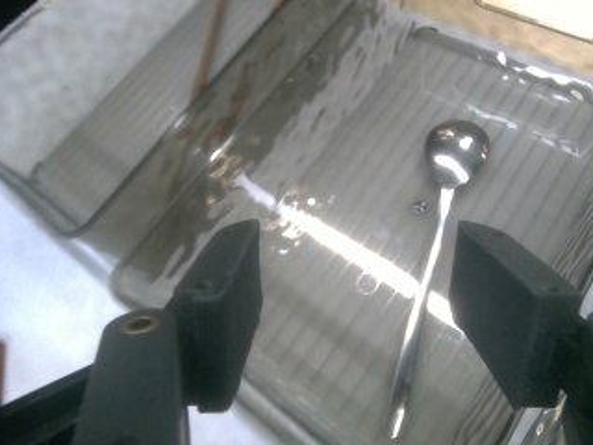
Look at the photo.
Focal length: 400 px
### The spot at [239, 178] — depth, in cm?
Along the camera's viewing axis, the spot at [239, 178] is 21.4 centimeters out.

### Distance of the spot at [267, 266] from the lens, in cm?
The depth of the spot at [267, 266] is 24.1 centimeters.

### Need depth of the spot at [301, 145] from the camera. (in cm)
The camera is separated from the spot at [301, 145] by 24.5 centimeters.

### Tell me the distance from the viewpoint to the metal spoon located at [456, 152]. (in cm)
In camera coordinates, the metal spoon located at [456, 152] has a depth of 23.9 centimeters.

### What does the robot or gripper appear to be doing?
It seems to be either reaching to pick up a utensil from a clear tray or having just put it down there.

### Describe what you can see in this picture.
Two dark gripper fingers reach in from the bottom of the view over a clear, ribbed plastic tray. A shiny, long-handled metal utensil with a rounded end lies in the tray, and bright light reflects off the plastic. Another clear compartment to the left has thin brown sticks in it, and the surface at the lower left is pale.

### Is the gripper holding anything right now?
No, its fingers are open with nothing gripped between them.

